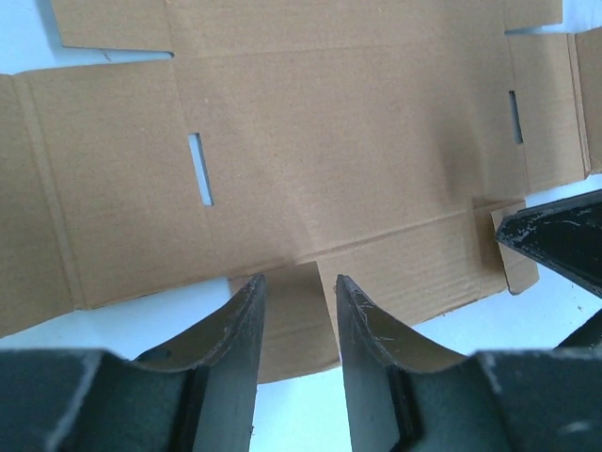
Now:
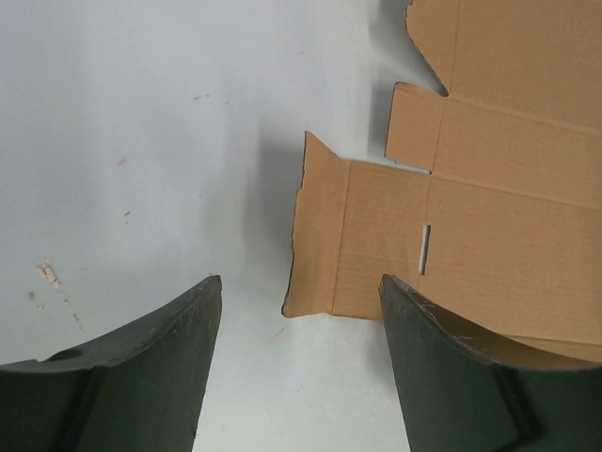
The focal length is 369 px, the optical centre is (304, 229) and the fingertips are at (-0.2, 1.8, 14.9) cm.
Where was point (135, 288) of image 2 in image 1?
out of view
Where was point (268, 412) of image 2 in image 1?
out of view
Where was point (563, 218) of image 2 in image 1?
[389, 66]
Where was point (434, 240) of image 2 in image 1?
[211, 152]
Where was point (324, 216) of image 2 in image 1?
[10, 174]
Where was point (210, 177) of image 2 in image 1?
out of view
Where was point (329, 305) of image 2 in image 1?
[77, 298]
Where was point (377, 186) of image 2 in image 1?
[88, 101]
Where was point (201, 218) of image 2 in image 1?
out of view
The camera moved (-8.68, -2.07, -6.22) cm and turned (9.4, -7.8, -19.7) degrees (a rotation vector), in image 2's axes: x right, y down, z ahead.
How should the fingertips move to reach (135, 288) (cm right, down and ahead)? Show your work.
Same point in image 1: out of view, so can't triangulate
Estimated depth ≈ 18.7 cm
Right of the camera = (x - centre x) × depth / focal length = (135 - 304) × 18.7 / 369 = -8.6 cm
Down from the camera = (y - centre y) × depth / focal length = (288 - 229) × 18.7 / 369 = 3.0 cm
Offset = (right, down, depth) - fingertips = (-8.6, 3.0, 18.7) - (-0.2, 1.8, 14.9) = (-8.4, 1.2, 3.8) cm
Would the fingertips close on that exact spot? no
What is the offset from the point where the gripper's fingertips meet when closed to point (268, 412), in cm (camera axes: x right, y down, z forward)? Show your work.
Same point in image 1: out of view, so can't triangulate
Estimated depth ≈ 19.9 cm
Right of the camera = (x - centre x) × depth / focal length = (268 - 304) × 19.9 / 369 = -1.9 cm
Down from the camera = (y - centre y) × depth / focal length = (412 - 229) × 19.9 / 369 = 9.9 cm
Offset = (right, down, depth) - fingertips = (-1.9, 9.9, 19.9) - (-0.2, 1.8, 14.9) = (-1.7, 8.1, 5.0) cm
Would the fingertips close on that exact spot? no
